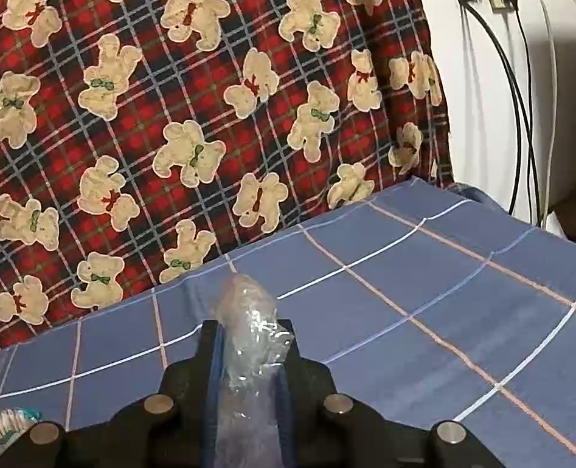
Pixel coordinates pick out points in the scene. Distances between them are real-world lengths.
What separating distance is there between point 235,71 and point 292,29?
8.6 centimetres

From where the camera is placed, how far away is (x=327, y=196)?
0.450 meters

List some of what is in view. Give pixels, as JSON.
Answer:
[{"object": "clear plastic bag", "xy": [251, 388]}]

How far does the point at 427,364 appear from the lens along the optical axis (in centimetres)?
21.6

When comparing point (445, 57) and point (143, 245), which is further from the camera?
point (445, 57)

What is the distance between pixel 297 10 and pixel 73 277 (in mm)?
386

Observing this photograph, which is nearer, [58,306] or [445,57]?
[58,306]

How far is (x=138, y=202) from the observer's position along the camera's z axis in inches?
14.27

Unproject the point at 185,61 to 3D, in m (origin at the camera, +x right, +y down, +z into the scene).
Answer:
(-0.097, -0.172, 0.332)

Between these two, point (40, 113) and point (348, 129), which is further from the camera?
point (348, 129)

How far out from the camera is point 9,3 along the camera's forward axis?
0.755 feet

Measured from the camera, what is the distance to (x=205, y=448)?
0.222ft

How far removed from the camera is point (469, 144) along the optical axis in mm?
531

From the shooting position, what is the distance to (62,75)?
0.288 m

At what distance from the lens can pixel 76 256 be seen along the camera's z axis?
35.2cm

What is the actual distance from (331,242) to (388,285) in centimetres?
10.2

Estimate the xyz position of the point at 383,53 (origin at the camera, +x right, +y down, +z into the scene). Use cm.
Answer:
(12.0, -21.5, 40.4)

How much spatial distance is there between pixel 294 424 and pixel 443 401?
0.155 m
